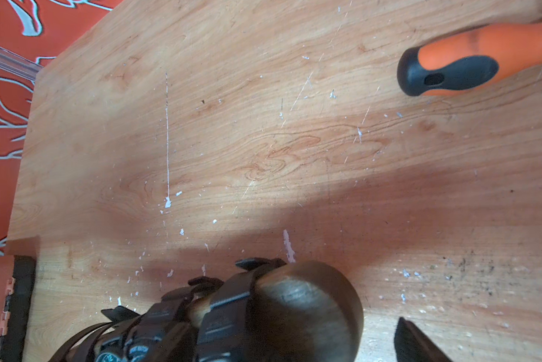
<question>how far do my fingers have to go to hit the orange-handled screwdriver, each way
Reply in plain English.</question>
<answer>Using the gripper's own axes, the move from the fingertips to the orange-handled screwdriver is 0.099 m right, 0.089 m up and 0.096 m forward.</answer>
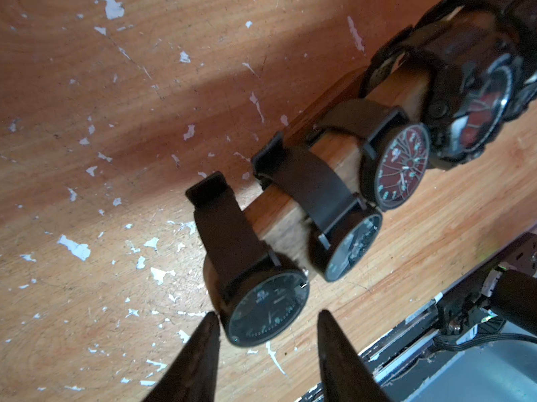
<question>how far do my fingers have to go to hit the black watch seen at (395, 145), each way
Reply in plain English.</question>
<answer>Using the gripper's own axes, the move from the fingertips to the black watch seen at (395, 145) is 0.056 m right, 0.061 m up and 0.035 m forward.</answer>
